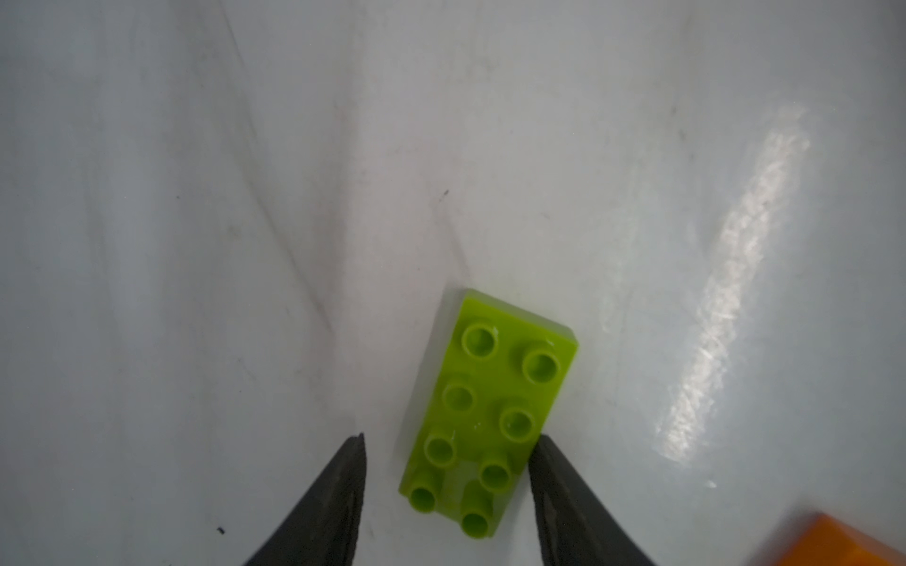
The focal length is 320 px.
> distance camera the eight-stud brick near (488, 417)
about 85 mm
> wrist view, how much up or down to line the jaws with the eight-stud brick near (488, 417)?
up: 18 mm
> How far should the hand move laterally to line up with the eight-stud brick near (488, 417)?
right: 10 mm
